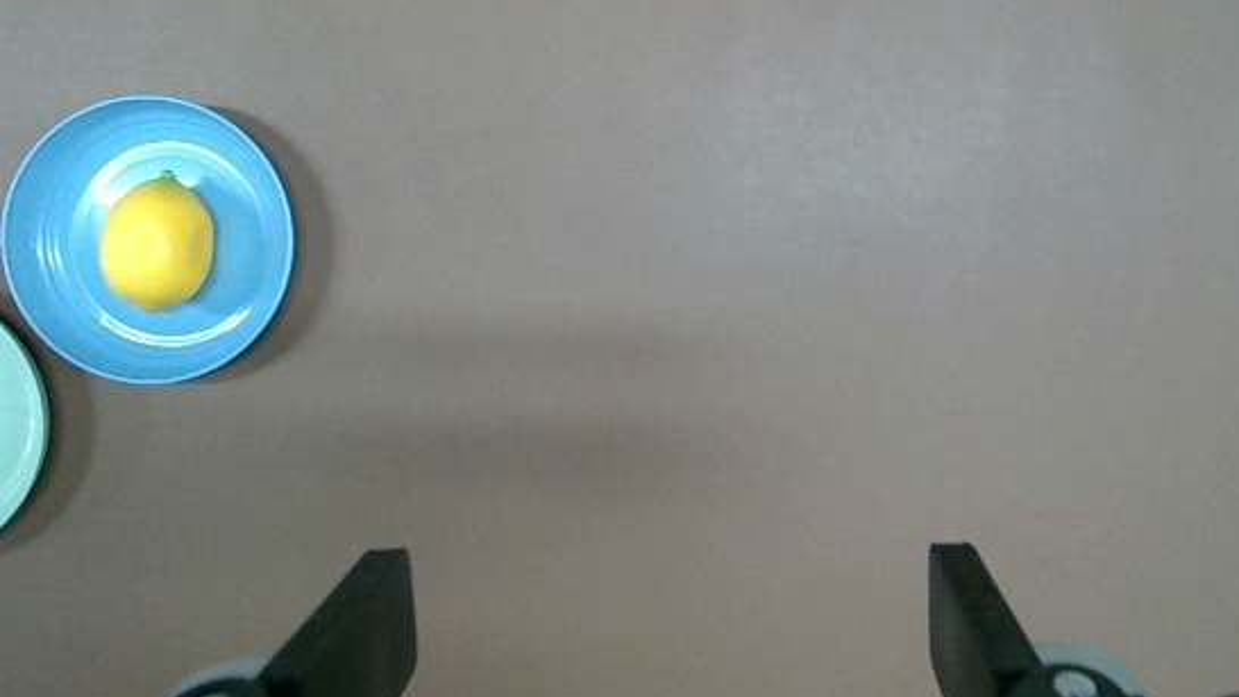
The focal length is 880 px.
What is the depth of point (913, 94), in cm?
62.1
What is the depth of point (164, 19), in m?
0.618
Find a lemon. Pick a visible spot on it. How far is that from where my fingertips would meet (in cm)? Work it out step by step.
Where the fingertips would meet: at (673, 557), depth ~ 16.4 cm
Lemon: at (155, 244), depth ~ 56.0 cm
Forward = object depth - fingertip depth = 56.0 - 16.4 = 39.6 cm
Right of the fingertips ~ -35.9 cm
Down from the fingertips ~ -5.6 cm
Straight-line distance = sqrt(forward**2 + right**2 + down**2) = sqrt(39.6**2 + (-35.9)**2 + (-5.6)**2) = 53.7 cm
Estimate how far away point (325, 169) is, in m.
0.620
